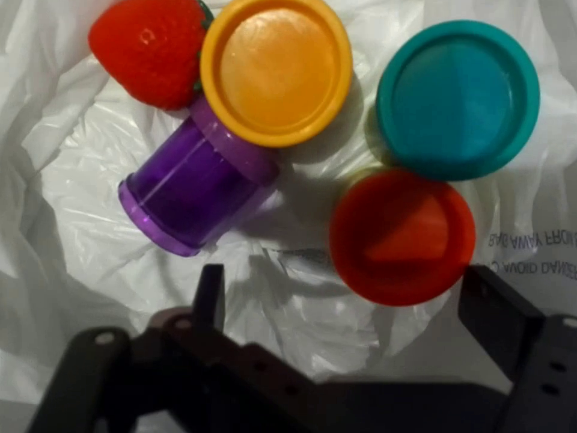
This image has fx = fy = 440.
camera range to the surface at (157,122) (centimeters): 20
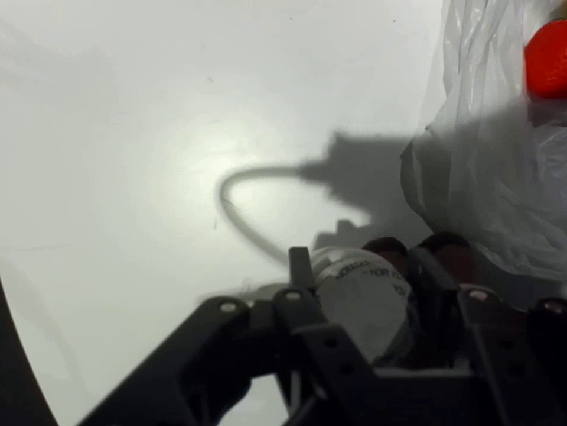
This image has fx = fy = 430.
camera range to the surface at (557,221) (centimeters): 25
